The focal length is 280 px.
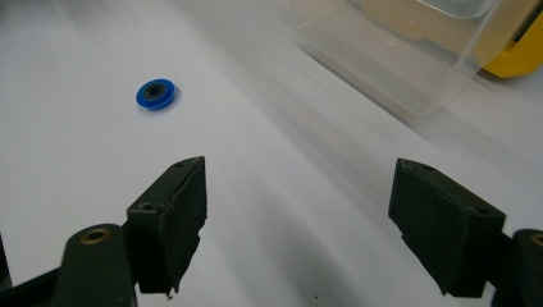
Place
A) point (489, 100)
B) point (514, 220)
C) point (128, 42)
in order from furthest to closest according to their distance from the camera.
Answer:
1. point (128, 42)
2. point (489, 100)
3. point (514, 220)

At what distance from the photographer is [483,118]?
178mm

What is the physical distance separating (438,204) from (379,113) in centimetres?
12.3

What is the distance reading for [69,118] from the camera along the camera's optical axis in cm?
21.6

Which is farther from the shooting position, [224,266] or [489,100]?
[489,100]

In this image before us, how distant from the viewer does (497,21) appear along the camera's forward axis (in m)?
0.176

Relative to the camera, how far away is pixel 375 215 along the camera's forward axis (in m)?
0.152

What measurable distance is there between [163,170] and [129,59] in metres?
0.128

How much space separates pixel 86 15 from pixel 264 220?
30.0cm

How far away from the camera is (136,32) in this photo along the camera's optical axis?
267 mm

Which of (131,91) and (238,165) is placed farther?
(131,91)

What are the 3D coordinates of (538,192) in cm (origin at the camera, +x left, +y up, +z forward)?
(-14.5, -2.1, 15.0)

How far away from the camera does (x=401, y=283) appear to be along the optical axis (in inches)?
5.27

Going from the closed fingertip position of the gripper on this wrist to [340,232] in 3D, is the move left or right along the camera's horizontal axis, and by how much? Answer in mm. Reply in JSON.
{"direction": "right", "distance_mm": 28}

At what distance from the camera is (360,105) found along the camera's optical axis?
0.193 metres

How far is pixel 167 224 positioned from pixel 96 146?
16.6 cm

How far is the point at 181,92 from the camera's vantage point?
0.217 metres

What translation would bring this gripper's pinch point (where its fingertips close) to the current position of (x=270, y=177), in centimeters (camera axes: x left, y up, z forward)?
(0.9, -0.8, 5.9)

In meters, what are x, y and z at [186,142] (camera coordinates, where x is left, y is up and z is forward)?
(0.058, 0.007, 0.192)

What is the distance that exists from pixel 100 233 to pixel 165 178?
22mm

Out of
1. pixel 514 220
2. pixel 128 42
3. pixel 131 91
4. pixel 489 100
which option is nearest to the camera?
pixel 514 220

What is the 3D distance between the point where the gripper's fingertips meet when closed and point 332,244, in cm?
5.9

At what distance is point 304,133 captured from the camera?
0.185 metres

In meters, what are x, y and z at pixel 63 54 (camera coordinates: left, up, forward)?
(0.196, 0.094, 0.261)

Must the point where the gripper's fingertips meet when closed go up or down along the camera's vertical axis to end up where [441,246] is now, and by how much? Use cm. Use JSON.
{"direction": "down", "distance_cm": 1.8}

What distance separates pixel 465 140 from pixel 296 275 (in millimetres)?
132

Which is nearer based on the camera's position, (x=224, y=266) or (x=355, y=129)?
(x=224, y=266)
